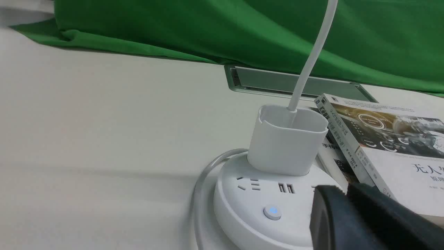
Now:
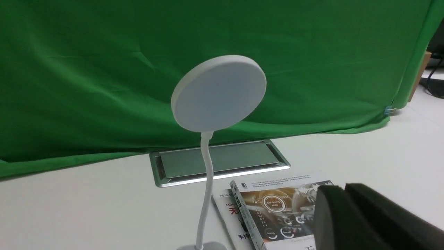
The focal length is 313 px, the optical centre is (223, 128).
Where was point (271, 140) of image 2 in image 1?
[360, 84]
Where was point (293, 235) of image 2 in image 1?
[396, 150]
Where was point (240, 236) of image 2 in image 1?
[324, 144]
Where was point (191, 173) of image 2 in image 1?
[269, 88]
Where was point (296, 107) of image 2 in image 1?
[398, 51]
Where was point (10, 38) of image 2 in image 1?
out of view
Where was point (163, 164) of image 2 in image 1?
[238, 75]
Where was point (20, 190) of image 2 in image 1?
[93, 59]
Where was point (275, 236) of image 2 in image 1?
[374, 145]
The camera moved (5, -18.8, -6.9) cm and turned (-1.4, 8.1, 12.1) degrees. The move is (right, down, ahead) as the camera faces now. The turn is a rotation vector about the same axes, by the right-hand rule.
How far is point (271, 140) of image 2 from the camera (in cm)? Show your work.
Same point in image 1: (360, 84)
Lens distortion: small
With the camera's turn undone = (360, 84) rotated by (1.4, -8.1, -12.1) degrees = (299, 56)
Disparity in y = 56 - 140 = -84 px
Pixels from centre = 56 - 128 = -72 px
Depth = (focal length * move down - pixels from centre * move ahead) / disparity = (313 * (-18.8) - (-72) * (-6.9)) / (-84) = (-5884.4 - 496.8) / (-84) = -6381.2 / (-84) = 76.0 cm
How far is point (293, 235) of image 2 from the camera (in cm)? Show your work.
Same point in image 1: (396, 150)
Lens distortion: small
With the camera's turn undone = (396, 150) rotated by (1.4, -8.1, -12.1) degrees = (342, 111)
Disparity in y = 111 - 235 = -124 px
Pixels from centre = 111 - 128 = -17 px
Depth = (focal length * move down - pixels from centre * move ahead) / disparity = (313 * (-18.8) - (-17) * (-6.9)) / (-124) = (-5884.4 - 117.3) / (-124) = -6001.7 / (-124) = 48.4 cm
